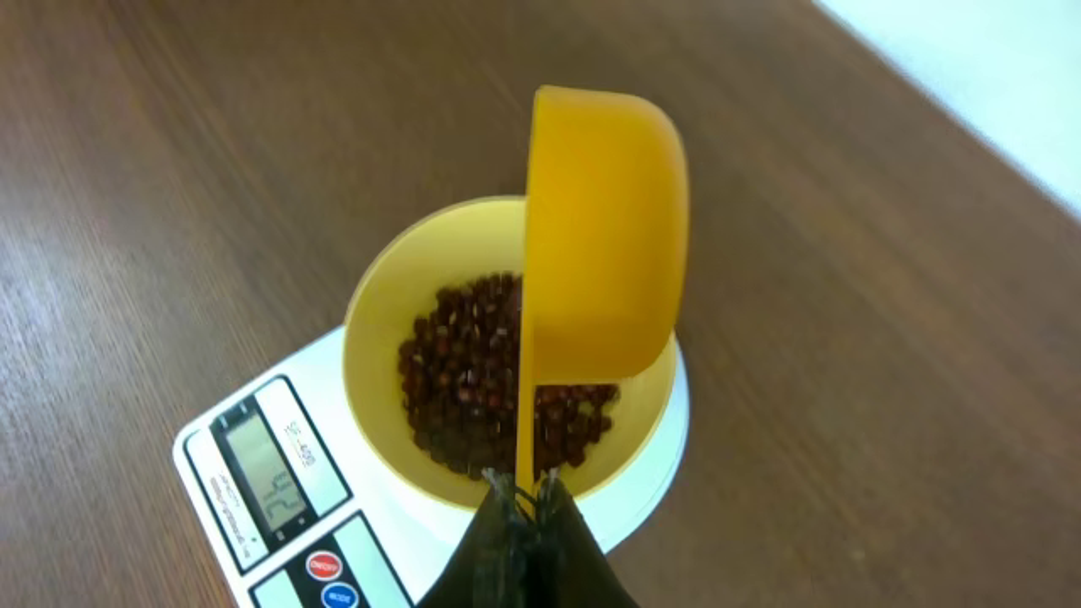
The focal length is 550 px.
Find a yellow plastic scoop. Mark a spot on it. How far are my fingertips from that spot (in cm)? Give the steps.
Where the fingertips would meet: at (534, 504), depth ≈ 9.5 cm
Yellow plastic scoop: at (605, 188), depth ≈ 10.4 cm
Forward = object depth - fingertip depth = 10.4 - 9.5 = 0.9 cm
Right of the fingertips ≈ 1.3 cm
Down from the fingertips ≈ -5.7 cm
Total distance = sqrt(forward^2 + right^2 + down^2) = sqrt(0.9^2 + 1.3^2 + (-5.7)^2) = 5.9 cm
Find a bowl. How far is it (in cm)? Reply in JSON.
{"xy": [463, 244], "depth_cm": 23.3}
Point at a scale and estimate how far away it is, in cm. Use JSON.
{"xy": [331, 539], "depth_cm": 22.9}
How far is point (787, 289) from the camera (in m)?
0.303
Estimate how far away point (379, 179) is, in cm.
32.6
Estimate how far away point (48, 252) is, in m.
0.302
